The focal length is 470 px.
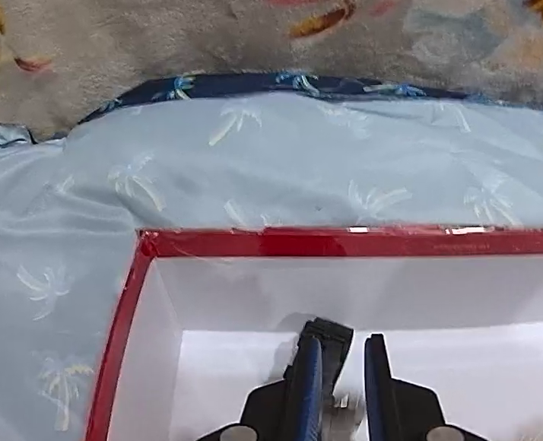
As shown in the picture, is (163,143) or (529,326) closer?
(529,326)

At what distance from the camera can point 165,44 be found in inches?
14.55

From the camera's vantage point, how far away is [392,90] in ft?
1.24

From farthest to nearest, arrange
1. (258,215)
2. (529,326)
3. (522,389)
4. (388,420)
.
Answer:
(258,215), (529,326), (522,389), (388,420)

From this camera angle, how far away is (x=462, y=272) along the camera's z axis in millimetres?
235

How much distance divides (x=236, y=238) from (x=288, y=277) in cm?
3.7

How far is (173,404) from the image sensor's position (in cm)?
25.2

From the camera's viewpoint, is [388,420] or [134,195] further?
[134,195]

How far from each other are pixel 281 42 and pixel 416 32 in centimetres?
11.1

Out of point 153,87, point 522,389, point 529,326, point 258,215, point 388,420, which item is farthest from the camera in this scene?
point 153,87

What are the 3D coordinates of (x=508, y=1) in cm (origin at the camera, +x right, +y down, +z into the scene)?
(18.0, -17.5, 30.5)

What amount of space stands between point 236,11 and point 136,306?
0.24m

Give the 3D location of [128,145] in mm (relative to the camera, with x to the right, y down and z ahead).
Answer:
(-114, -59, 357)

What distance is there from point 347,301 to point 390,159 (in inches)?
4.88

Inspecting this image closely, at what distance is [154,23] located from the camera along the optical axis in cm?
35.0

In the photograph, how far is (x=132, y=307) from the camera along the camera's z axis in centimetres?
20.9

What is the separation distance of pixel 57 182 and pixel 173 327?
0.19 m

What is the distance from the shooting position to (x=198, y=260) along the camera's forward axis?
236 mm

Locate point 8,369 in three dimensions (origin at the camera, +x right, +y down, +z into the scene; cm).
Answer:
(-18.1, 9.7, 26.9)

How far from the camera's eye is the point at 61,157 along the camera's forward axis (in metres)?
0.38

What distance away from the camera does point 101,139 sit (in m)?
0.37

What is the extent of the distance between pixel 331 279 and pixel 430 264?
53mm

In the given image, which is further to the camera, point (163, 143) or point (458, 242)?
point (163, 143)
